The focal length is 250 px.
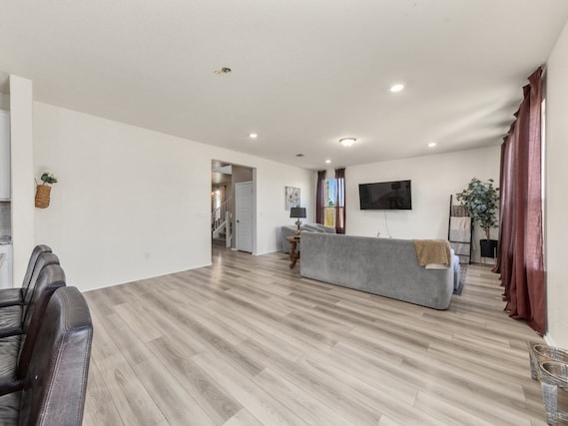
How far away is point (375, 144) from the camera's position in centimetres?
533

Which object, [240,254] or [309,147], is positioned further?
[240,254]

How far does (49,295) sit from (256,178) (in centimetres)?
549

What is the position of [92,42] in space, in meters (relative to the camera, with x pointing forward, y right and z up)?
(2.00, -1.61, 1.43)

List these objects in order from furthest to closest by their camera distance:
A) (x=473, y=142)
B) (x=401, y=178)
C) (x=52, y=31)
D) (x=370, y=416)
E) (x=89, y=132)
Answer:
(x=401, y=178) > (x=473, y=142) > (x=89, y=132) > (x=52, y=31) > (x=370, y=416)

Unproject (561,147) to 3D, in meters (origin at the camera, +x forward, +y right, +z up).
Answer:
(2.10, 2.20, 0.53)

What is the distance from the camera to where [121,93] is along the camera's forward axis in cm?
286

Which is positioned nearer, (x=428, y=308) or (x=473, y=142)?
(x=428, y=308)

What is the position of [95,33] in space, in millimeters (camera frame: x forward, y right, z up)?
(1911, -1514, 1438)

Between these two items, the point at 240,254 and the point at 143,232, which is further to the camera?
the point at 240,254

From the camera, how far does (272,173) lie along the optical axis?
682 cm

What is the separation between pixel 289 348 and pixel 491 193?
5.56m

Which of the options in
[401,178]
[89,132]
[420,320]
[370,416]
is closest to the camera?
[370,416]

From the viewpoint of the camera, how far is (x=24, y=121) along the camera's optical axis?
2.51 m

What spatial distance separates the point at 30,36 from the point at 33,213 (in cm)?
170

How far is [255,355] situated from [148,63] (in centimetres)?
284

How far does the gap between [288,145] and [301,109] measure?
1.83m

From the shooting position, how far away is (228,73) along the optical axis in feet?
8.25

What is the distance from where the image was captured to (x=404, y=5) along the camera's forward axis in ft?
5.79

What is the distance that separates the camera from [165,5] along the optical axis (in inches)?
66.4

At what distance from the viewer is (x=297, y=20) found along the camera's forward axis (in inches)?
73.4

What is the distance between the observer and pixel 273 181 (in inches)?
270

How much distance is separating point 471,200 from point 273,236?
182 inches
